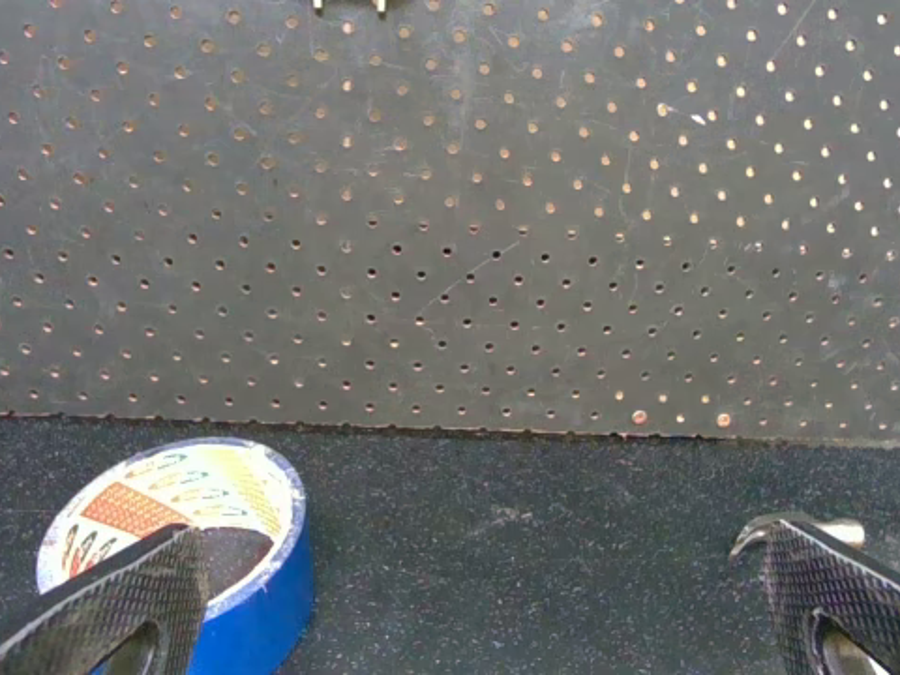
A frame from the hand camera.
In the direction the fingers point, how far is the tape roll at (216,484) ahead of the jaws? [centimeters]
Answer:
The tape roll at (216,484): 13.1 cm.
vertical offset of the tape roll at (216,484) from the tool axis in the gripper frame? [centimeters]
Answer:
It's 10.8 cm down in the gripper's frame.
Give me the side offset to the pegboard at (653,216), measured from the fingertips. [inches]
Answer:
3.2 in to the right, more or less.
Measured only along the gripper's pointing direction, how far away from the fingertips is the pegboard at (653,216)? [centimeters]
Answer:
Around 23.9 cm to go.
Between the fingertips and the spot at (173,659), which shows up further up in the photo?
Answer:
In the photo, the fingertips appear further up.
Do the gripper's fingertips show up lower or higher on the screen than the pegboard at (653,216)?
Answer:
The gripper's fingertips are lower in the picture.
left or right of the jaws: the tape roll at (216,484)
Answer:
Left.
